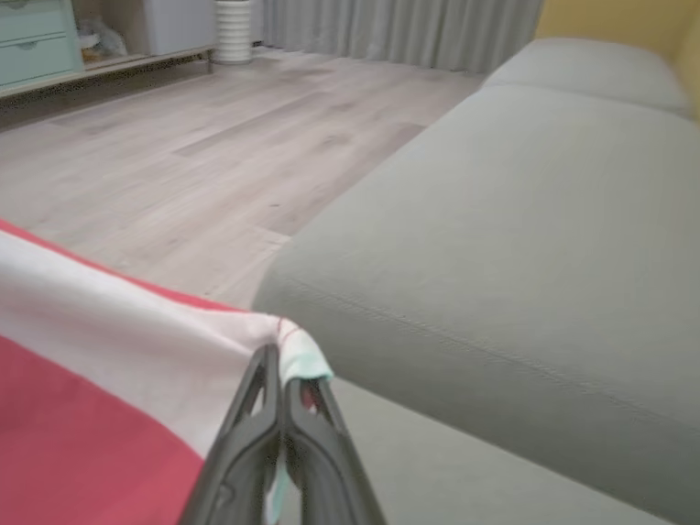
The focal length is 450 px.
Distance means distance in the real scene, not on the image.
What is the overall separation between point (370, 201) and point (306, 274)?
0.589 feet

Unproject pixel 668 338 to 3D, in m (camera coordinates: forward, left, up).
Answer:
(0.447, -0.288, -0.071)

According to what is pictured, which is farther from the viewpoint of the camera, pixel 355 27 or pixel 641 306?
pixel 355 27

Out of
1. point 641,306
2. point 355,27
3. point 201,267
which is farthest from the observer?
point 355,27

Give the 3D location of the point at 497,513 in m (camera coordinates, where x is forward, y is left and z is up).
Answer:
(0.251, -0.083, -0.141)

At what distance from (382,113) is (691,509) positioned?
2208mm

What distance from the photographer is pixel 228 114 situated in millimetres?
2230

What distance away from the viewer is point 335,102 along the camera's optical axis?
2.517 metres

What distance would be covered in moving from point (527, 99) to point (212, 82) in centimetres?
215.0

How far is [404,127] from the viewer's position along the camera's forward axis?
2.223 metres

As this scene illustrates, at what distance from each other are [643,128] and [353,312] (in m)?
0.857

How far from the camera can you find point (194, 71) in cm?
298.1

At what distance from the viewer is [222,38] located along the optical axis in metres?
3.075

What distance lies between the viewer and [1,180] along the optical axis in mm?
1420

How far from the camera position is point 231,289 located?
3.407ft

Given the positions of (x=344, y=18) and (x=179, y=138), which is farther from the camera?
(x=344, y=18)

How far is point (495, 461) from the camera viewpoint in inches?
11.47

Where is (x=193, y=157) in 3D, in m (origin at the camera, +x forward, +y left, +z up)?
(1.721, 0.600, 0.406)

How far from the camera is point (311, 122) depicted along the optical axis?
85.89 inches

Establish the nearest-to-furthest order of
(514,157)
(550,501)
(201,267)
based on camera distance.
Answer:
1. (550,501)
2. (514,157)
3. (201,267)

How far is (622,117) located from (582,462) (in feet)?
2.902

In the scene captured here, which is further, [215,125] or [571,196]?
[215,125]

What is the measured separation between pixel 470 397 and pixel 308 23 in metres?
3.819
